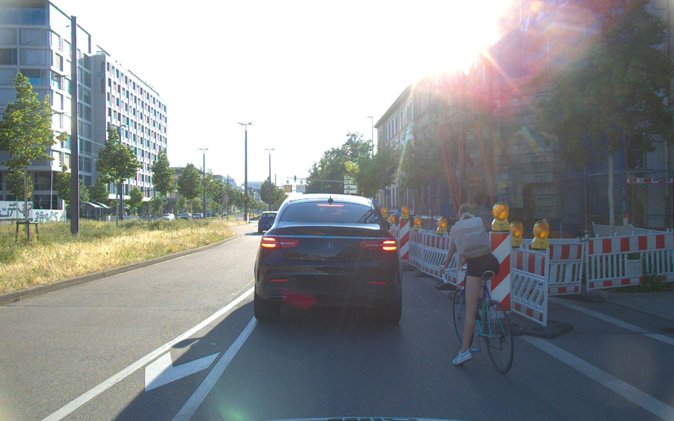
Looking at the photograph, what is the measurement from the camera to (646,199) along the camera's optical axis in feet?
56.1

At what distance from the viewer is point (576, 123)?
12456mm

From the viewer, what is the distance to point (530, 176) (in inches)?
648

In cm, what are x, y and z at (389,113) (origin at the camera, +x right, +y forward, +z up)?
(525, 6391, 1005)

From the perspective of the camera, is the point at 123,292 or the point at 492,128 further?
the point at 492,128

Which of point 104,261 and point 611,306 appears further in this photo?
point 104,261

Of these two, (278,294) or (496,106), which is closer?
(278,294)

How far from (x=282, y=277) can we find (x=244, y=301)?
263 cm

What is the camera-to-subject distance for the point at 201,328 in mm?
7365

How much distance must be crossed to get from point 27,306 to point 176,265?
6336 mm

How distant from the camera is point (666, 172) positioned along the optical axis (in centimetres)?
1599

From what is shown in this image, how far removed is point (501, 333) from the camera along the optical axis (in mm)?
5569

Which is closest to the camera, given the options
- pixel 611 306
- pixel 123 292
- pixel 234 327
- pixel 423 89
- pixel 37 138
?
pixel 234 327

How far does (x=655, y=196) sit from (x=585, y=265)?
26.4ft

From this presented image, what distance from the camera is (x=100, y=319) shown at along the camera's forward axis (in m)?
7.73

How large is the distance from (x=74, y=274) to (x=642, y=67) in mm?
12117

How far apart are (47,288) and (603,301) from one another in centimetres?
982

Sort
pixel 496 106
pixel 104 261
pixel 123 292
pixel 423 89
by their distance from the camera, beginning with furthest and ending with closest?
1. pixel 423 89
2. pixel 496 106
3. pixel 104 261
4. pixel 123 292

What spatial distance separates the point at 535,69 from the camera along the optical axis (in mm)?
12318

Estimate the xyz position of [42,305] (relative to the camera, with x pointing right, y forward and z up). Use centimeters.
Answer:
(-467, 881, -146)

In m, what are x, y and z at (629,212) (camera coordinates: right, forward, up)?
(9.25, 18.23, -0.15)

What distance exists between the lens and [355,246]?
23.1 feet

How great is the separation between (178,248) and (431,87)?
30541 mm
